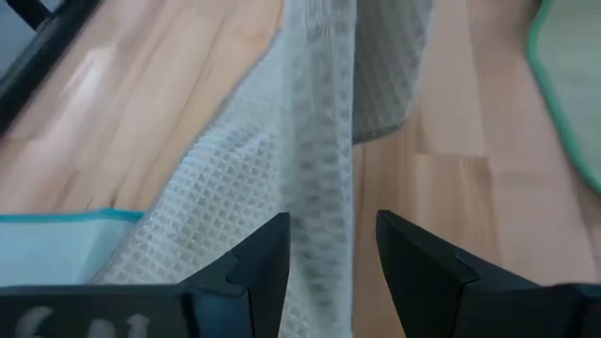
- Forward gap along the gripper's pointing direction between gripper tips and the cloth seen at (322, 97)? Roughly is fine.
- Around 0.01m
- How should I move, left or right, to get my gripper in line with the light blue towel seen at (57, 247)?
- Left
- In the gripper frame, what is the left/right and up/down move toward the cloth seen at (322, 97)? Roughly is fine.
- Left by 0.00m / up by 0.04m
- Operator here: in the gripper camera, should I jog up or down to aim at the light blue towel?
- Down
- Compute the distance along the gripper's forward axis from the finger tips to the light blue towel. Roughly is fine.
- Around 0.09m
